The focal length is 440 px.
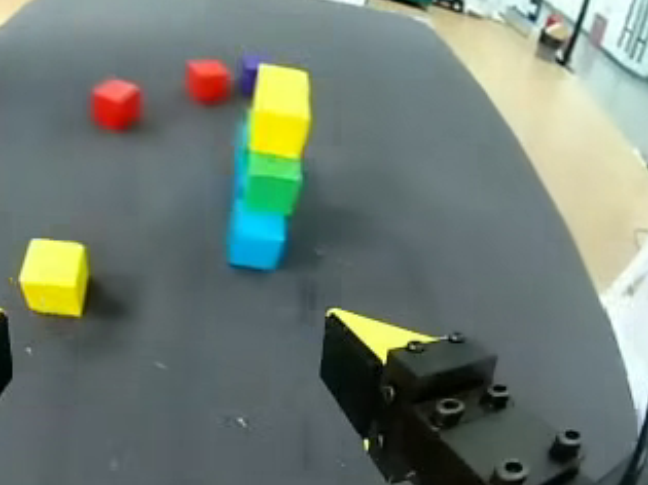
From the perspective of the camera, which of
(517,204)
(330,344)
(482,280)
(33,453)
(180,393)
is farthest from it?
(517,204)

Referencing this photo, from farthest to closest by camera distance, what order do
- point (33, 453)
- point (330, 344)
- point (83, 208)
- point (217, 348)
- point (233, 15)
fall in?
point (233, 15)
point (83, 208)
point (217, 348)
point (33, 453)
point (330, 344)

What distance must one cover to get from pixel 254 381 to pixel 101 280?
107 millimetres

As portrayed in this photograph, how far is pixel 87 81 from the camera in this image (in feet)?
1.174

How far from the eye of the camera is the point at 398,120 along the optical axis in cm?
44.9

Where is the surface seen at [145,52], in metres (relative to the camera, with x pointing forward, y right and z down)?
(0.421, -0.193, -0.212)

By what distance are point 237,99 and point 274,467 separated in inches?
12.88

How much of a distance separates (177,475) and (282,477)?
5.0cm

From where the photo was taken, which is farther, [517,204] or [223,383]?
[517,204]

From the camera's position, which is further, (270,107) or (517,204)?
(517,204)

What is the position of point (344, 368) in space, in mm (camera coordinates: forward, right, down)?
(102, 6, 30)

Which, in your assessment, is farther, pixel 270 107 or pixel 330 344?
pixel 270 107

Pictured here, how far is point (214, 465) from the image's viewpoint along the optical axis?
0.619 ft

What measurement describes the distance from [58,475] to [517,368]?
0.922 ft

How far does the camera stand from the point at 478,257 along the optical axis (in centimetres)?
34.0

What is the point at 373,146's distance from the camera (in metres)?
0.403

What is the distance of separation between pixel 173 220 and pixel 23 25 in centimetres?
40.1

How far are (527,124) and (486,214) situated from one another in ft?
7.964

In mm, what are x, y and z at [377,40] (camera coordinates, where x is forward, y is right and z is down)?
(605, 95, -294)

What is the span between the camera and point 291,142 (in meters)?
0.252

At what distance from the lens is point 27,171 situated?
0.265 metres

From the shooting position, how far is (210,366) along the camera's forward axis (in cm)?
22.3

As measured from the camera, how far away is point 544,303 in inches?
12.86
